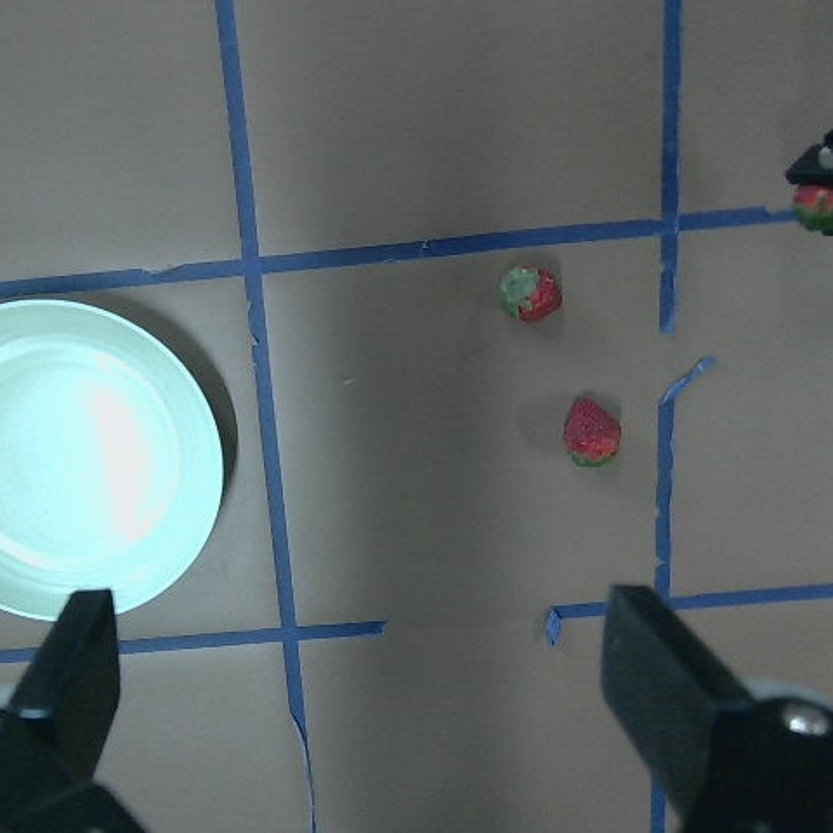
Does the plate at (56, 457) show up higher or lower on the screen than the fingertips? Higher
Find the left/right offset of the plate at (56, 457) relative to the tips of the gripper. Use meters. 0.167 m to the left
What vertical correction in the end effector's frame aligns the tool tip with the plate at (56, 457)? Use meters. 0.057 m down
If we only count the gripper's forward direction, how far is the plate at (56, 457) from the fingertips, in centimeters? Around 32.5 cm
